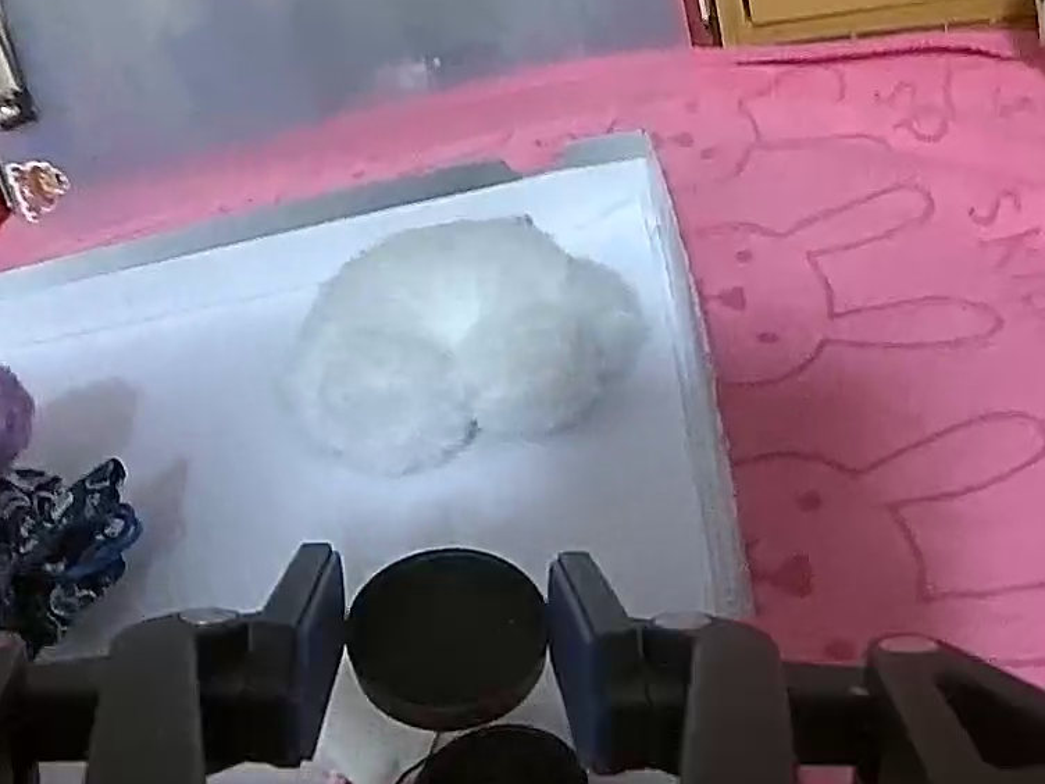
Suppose a depth sensor read the white plush toy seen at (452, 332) as exactly as far away as the black round disc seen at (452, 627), and the reading for the black round disc was accurate. Was the reading for the white plush toy too low or too high?
Answer: too low
In a camera coordinate system whose z axis points into the scene, would the white plush toy sit at a lower z than the black round disc?
Answer: no
